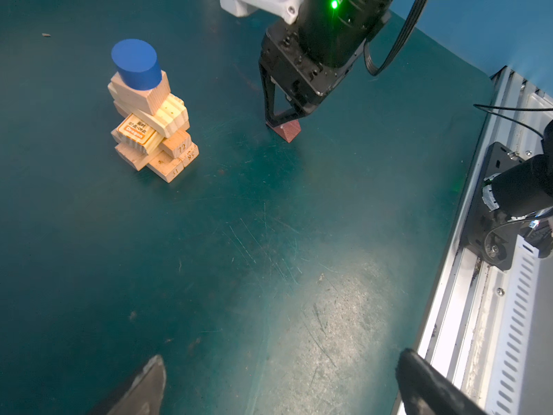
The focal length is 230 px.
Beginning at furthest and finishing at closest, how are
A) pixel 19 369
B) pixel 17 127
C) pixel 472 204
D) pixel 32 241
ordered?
pixel 472 204 > pixel 17 127 > pixel 32 241 > pixel 19 369

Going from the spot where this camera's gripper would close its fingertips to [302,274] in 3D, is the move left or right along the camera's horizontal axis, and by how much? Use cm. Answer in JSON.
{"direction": "right", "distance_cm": 2.8}

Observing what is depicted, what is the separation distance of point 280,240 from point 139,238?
14.5 cm

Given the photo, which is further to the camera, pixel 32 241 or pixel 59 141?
pixel 59 141

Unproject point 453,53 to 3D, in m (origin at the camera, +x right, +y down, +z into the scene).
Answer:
(0.338, -0.272, 0.467)

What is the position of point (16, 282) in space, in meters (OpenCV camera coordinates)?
(-0.225, 0.060, 0.199)

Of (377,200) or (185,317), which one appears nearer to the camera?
(185,317)

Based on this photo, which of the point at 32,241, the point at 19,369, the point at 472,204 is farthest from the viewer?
the point at 472,204

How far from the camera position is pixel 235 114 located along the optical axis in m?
0.31

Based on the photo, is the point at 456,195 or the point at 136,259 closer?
the point at 136,259

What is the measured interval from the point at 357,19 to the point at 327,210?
0.557 feet

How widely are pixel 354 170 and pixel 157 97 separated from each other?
0.779 feet

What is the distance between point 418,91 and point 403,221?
9.19 inches

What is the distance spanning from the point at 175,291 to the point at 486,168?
0.46m

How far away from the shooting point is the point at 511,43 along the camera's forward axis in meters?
0.45

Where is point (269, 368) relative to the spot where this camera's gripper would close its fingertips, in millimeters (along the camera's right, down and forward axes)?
(-7, 84, 121)

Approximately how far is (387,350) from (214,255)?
20.9cm

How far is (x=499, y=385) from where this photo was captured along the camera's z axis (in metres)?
0.24

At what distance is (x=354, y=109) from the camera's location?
1.178ft

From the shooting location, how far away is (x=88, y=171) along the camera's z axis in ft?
0.81

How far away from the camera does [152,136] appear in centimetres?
21.2

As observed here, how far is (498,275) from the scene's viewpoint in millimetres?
299

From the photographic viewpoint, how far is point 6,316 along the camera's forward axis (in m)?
0.19

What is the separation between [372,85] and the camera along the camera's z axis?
0.39 m

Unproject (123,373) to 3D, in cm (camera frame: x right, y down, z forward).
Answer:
(-13.1, 13.2, 18.8)

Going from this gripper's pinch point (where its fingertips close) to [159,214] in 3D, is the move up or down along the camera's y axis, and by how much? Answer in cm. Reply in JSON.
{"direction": "up", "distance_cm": 5.2}

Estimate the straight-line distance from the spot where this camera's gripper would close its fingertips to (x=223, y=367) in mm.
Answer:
147
